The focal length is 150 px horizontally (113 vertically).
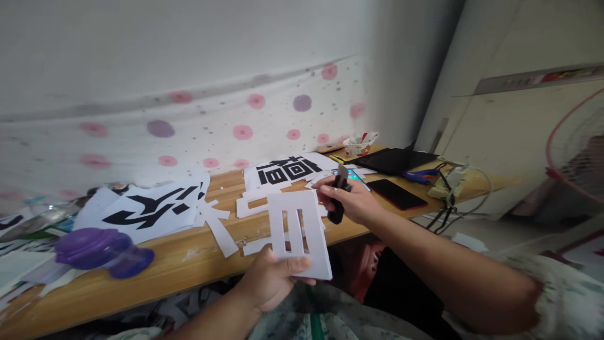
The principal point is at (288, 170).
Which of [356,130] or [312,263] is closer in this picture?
[312,263]

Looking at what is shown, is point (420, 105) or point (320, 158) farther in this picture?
point (420, 105)

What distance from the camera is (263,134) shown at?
0.711 meters

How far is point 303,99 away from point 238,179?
1.843 ft

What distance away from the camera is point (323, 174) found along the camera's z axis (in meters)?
0.565

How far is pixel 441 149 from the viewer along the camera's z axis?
74.8cm

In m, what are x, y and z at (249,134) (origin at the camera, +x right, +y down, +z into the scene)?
(-0.184, -0.221, 0.695)

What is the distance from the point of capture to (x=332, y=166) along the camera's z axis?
0.620 m

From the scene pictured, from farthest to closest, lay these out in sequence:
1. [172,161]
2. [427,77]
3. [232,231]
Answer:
[427,77] > [172,161] > [232,231]

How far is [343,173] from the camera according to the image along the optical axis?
0.690ft

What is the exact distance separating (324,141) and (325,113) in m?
0.186

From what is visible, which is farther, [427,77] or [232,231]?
[427,77]

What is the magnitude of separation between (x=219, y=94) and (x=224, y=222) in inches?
23.37

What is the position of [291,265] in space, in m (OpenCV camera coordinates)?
(0.004, 0.158, 0.187)

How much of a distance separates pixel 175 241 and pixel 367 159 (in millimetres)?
820

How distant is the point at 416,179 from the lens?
44.0 centimetres

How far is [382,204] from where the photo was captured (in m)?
0.405

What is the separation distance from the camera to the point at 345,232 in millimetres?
347

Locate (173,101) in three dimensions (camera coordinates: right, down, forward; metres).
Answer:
(-0.400, -0.321, 0.520)

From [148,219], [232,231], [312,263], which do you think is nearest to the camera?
[312,263]

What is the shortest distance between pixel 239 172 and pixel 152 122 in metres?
0.408

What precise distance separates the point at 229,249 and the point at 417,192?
0.530 m

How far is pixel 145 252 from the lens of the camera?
0.350 metres
